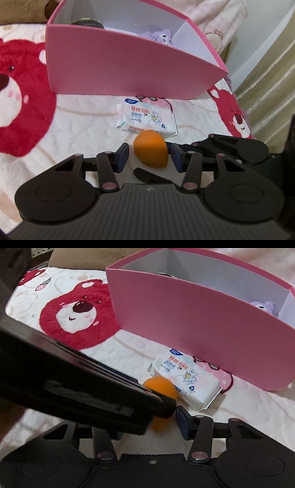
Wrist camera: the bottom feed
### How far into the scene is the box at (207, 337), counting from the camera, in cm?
Approx. 18.0cm.

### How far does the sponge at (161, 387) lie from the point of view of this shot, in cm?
Approx. 15.3cm.

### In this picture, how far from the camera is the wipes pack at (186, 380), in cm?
Approx. 17.1cm.

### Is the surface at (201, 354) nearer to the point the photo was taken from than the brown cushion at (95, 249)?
Yes.

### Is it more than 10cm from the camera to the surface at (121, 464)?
No.

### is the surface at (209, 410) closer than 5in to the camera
No.

